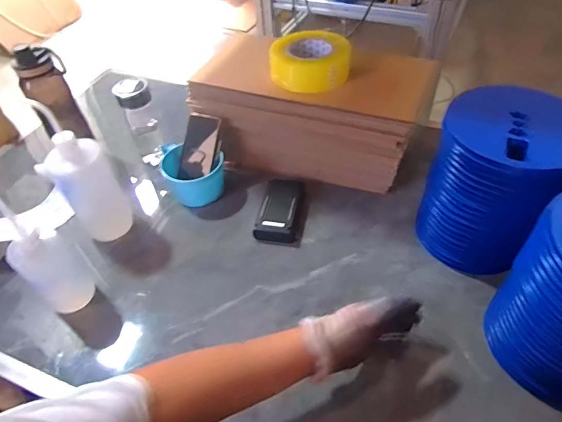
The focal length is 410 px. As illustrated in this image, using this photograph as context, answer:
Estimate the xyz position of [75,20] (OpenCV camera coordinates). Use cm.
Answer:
(-107.9, -99.8, 213.3)

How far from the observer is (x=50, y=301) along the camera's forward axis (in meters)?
0.61

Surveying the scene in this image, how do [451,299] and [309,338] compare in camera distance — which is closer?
[309,338]

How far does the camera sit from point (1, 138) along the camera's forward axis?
3.069 feet

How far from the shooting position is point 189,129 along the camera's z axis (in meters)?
0.79

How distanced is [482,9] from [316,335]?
226.2 cm

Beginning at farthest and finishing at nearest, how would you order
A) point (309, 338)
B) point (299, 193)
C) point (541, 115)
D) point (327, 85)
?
point (299, 193), point (327, 85), point (541, 115), point (309, 338)

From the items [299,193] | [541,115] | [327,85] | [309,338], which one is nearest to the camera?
[309,338]

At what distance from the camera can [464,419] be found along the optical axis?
50.0cm

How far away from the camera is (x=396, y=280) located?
0.64 metres

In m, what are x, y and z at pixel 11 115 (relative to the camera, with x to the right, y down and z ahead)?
(-0.610, -0.217, 0.920)

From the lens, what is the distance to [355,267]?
25.73 inches

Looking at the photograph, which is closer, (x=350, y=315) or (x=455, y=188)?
(x=350, y=315)

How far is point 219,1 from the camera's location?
2513 millimetres

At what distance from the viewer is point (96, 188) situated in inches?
25.92

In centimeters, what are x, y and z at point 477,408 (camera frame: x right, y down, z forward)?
(24.6, 24.7, 50.8)

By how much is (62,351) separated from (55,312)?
57 mm

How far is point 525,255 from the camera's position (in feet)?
1.59

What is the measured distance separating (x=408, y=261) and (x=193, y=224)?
37.5 cm

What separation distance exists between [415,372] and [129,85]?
67.7 centimetres

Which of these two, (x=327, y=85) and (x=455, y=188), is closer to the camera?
(x=455, y=188)

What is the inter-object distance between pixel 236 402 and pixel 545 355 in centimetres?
37.5

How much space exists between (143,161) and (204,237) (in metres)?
0.27
